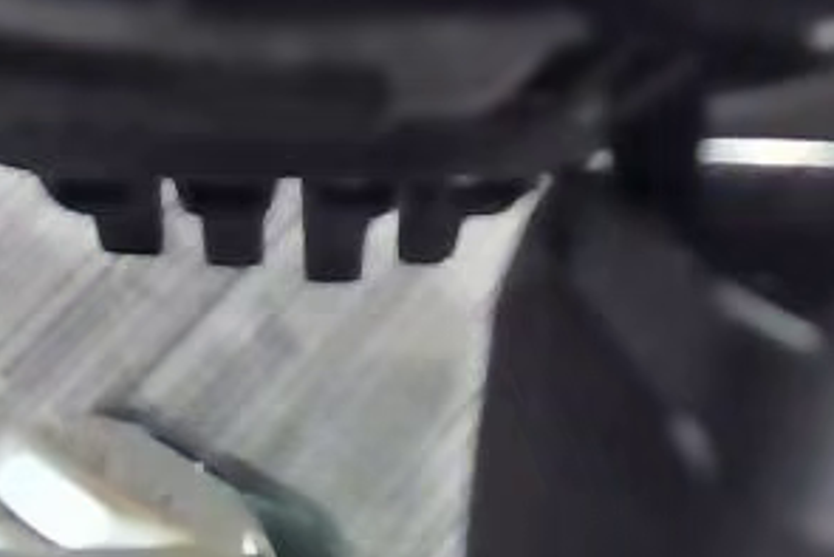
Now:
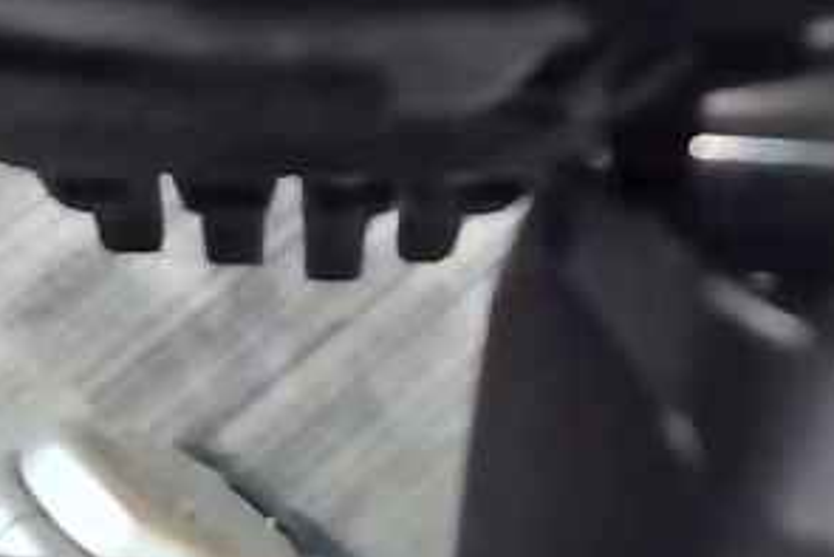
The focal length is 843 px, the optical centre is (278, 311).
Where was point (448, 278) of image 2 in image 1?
hidden
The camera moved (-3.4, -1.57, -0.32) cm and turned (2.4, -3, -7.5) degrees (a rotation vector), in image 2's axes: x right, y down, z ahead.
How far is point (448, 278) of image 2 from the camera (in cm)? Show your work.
Match in image 1: hidden, so can't triangulate
Depth by eye: about 61.2 cm
